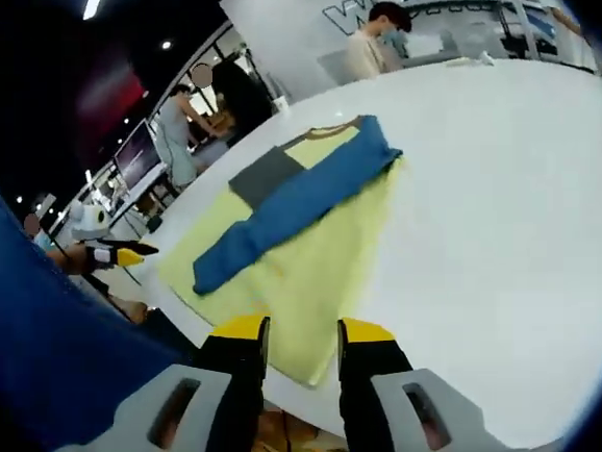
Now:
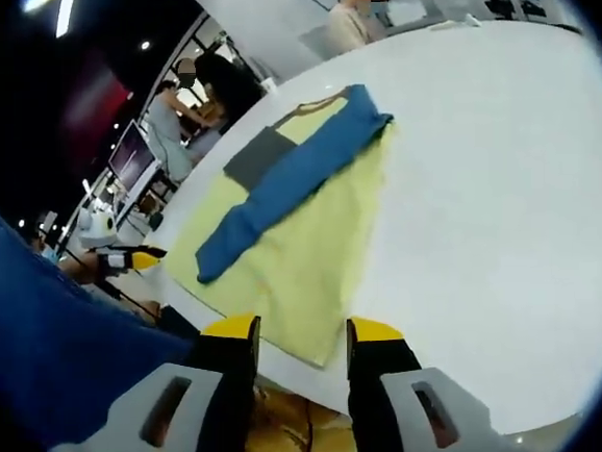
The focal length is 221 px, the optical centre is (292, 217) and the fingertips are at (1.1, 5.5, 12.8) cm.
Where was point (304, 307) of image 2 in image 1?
[301, 328]
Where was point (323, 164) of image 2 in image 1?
[330, 191]
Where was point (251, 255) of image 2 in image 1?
[251, 273]
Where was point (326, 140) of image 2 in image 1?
[335, 167]
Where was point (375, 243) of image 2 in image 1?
[375, 273]
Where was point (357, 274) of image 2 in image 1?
[356, 301]
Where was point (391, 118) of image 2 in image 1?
[400, 153]
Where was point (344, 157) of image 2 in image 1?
[351, 187]
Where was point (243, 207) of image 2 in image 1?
[246, 224]
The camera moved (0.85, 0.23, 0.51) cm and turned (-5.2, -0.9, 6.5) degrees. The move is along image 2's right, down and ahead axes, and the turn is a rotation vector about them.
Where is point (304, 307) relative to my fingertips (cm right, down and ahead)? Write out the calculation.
Same point in image 1: (301, 328)
Lens distortion: too large to triangulate
Depth ≈ 14.6 cm
Right of the camera ≈ 0.9 cm
Down from the camera ≈ 6.3 cm
Offset = (right, down, depth) - fingertips = (0.9, 6.3, 14.6) - (1.1, 5.5, 12.8) = (-0.2, 0.8, 1.8) cm
Is that point where the fingertips would close? no
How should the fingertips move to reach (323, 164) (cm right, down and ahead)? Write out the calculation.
Same point in image 1: (330, 191)
Lens distortion: small
Without the rotation = (330, 191) rotated by (5.2, 0.9, -6.5) degrees = (330, 166)
Shift in x = 330 - 323 = 7 px, too small to triangulate
Depth ≈ 24.2 cm
Right of the camera ≈ 3.5 cm
Down from the camera ≈ -6.0 cm
Offset = (right, down, depth) - fingertips = (3.5, -6.0, 24.2) - (1.1, 5.5, 12.8) = (2.4, -11.5, 11.4) cm
Is that point where the fingertips would close? no
